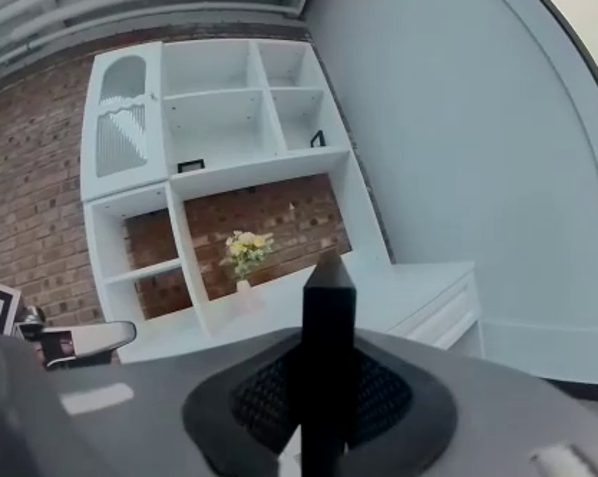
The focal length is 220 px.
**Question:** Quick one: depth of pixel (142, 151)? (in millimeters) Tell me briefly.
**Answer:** Pixel (142, 151) has a depth from the camera of 584mm.

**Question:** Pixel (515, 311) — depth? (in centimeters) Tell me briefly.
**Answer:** Seen from the camera, pixel (515, 311) lies at a depth of 57.5cm.

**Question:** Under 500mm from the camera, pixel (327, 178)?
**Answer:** no

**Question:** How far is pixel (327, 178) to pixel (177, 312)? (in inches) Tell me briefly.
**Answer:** The straight-line distance between pixel (327, 178) and pixel (177, 312) is 37.4in.

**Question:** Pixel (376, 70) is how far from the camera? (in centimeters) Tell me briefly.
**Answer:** Pixel (376, 70) is at a depth of 84.1cm.

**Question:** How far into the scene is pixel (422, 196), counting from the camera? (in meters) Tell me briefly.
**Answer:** The range from the camera to pixel (422, 196) is 0.858m.

